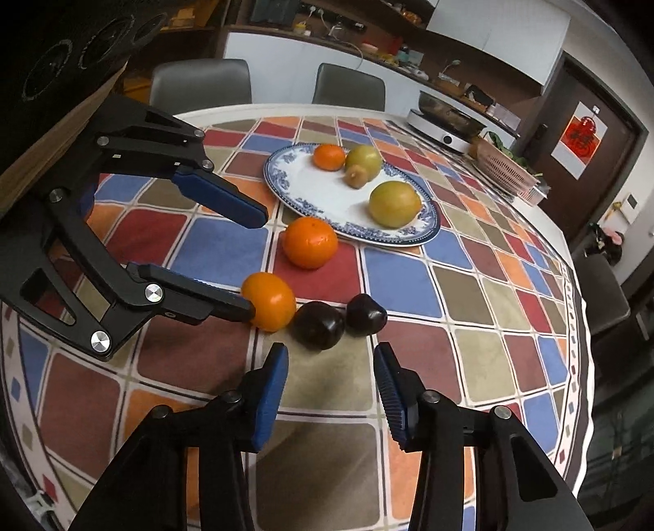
The surface at (247, 177) and the surface at (491, 221): which one is nearer to the camera?

The surface at (247, 177)

The surface at (286, 145) and the surface at (276, 303): which one is nearer to the camera?

The surface at (276, 303)

The surface at (146, 393) and the surface at (392, 134): which one is nearer to the camera?

The surface at (146, 393)

Need depth of the surface at (315, 386) from the camera. A rough figure will do.

About 14 cm

From the surface at (286, 145), how far is the surface at (276, 303)? A rough figure will do.

About 29 cm

